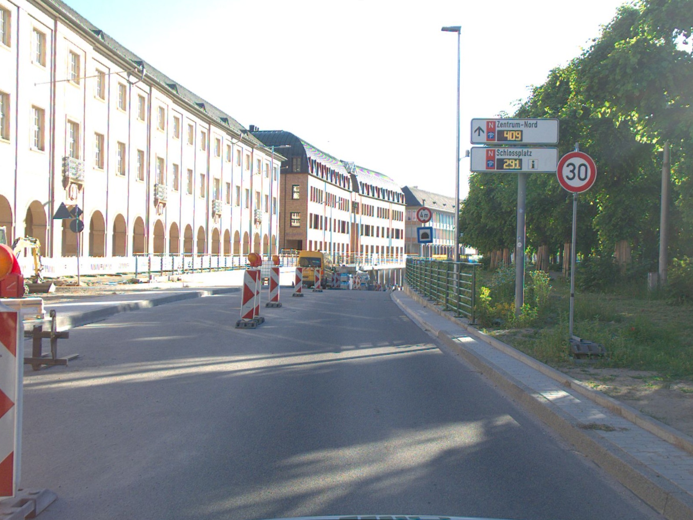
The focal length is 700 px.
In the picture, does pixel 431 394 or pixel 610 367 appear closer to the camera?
pixel 431 394

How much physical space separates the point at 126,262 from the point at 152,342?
3499 centimetres

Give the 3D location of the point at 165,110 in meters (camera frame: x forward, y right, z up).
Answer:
(53.22, -13.74, 10.81)

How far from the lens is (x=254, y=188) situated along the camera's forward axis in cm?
7869

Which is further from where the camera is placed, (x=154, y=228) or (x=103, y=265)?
(x=154, y=228)

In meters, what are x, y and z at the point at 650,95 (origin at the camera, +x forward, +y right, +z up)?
(17.90, 7.85, 4.05)

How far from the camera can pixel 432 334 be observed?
48.2ft

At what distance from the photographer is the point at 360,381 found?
878 cm

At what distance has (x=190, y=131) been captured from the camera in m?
60.1

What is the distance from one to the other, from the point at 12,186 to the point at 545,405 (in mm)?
31157

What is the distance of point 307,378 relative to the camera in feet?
29.3

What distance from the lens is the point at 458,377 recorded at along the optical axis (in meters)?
9.31

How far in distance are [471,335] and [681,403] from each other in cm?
663

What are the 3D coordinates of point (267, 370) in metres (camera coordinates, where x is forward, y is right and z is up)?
(9.42, -1.07, -1.42)

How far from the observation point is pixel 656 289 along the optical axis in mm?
22645

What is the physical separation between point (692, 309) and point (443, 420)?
13.7 m

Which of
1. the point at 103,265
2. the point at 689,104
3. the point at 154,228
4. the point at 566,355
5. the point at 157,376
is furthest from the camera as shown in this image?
the point at 154,228

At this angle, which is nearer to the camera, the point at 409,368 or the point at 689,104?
the point at 409,368

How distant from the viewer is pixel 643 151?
2455 centimetres

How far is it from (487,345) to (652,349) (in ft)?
8.53

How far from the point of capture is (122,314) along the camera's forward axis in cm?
1731

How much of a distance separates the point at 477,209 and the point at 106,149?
23.7 meters

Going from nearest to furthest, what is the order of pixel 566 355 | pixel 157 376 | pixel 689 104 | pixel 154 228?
pixel 157 376, pixel 566 355, pixel 689 104, pixel 154 228
